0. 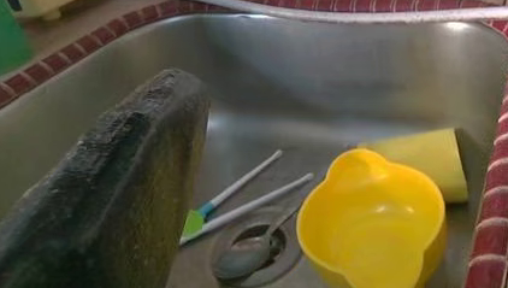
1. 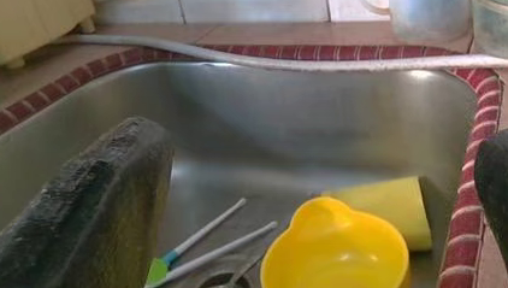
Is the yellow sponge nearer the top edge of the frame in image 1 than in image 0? no
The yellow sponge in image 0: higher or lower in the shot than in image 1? higher
